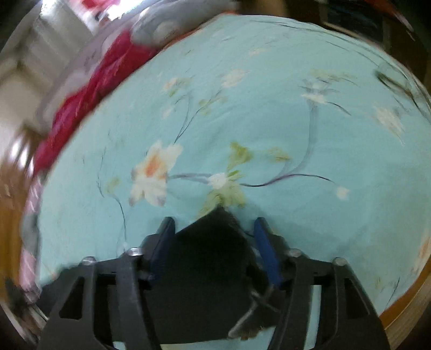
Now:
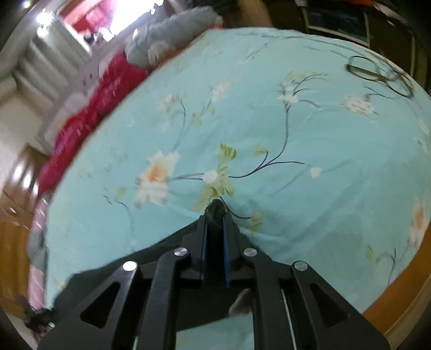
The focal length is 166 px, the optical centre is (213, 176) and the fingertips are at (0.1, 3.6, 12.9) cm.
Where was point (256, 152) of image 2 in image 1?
[273, 158]
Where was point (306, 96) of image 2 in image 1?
[333, 98]
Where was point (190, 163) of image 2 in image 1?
[194, 160]
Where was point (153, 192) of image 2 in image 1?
[149, 189]
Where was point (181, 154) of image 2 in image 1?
[183, 148]
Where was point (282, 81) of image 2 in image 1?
[306, 77]
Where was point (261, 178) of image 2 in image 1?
[278, 191]
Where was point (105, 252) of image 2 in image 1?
[95, 249]
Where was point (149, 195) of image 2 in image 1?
[145, 191]
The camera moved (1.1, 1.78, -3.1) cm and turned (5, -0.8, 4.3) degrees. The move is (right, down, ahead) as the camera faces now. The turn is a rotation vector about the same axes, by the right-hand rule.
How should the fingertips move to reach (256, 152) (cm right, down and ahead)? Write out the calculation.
In image 1: (273, 158)
Lens distortion: too large to triangulate
Depth ≈ 17.9 cm
Right of the camera = (x − centre x) × depth / focal length = (256 − 213) × 17.9 / 166 = 4.6 cm
Down from the camera = (y − centre y) × depth / focal length = (152 − 176) × 17.9 / 166 = -2.6 cm
From the fingertips = (right, down, depth) − fingertips = (4.6, -2.6, 17.9) − (0.1, 3.6, 12.9) = (4.5, -6.2, 5.0) cm
Is that point where the fingertips would close? no
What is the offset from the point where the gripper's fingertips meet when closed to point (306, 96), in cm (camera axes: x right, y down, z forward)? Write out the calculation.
In image 1: (333, 98)
Lens distortion: too large to triangulate
Depth ≈ 17.2 cm
Right of the camera ≈ 12.0 cm
Down from the camera ≈ -10.3 cm
From the fingertips = (right, down, depth) − fingertips = (12.0, -10.3, 17.2) − (0.1, 3.6, 12.9) = (11.9, -13.9, 4.3) cm
Is that point where the fingertips would close? no
